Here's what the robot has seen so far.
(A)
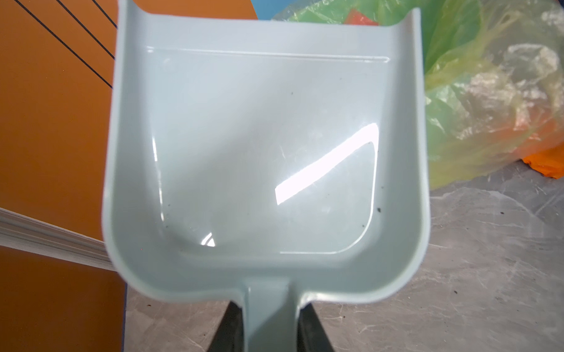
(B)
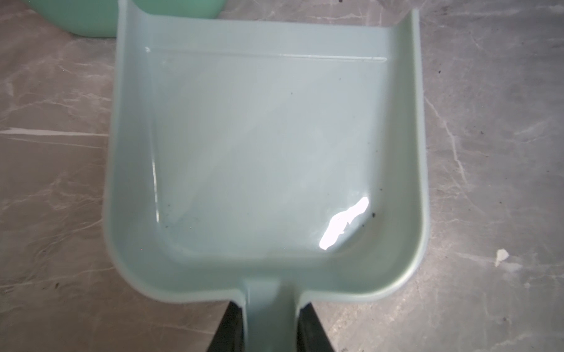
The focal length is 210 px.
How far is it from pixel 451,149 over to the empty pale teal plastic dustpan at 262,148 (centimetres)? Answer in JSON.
{"estimate_cm": 16}
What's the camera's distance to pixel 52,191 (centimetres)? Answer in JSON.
{"estimate_cm": 16}
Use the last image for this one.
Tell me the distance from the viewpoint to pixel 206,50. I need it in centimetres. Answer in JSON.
{"estimate_cm": 10}
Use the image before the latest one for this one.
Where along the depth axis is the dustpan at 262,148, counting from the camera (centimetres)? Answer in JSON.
{"estimate_cm": 10}
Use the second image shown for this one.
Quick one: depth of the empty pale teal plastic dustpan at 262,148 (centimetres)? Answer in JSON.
{"estimate_cm": 10}
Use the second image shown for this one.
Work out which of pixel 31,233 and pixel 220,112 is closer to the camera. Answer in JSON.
{"estimate": "pixel 220,112"}
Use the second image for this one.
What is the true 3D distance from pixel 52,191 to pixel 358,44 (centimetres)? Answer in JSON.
{"estimate_cm": 25}
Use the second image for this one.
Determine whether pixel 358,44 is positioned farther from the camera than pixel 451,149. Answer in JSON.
{"estimate": false}
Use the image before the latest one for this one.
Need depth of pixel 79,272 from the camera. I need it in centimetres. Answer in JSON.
{"estimate_cm": 47}
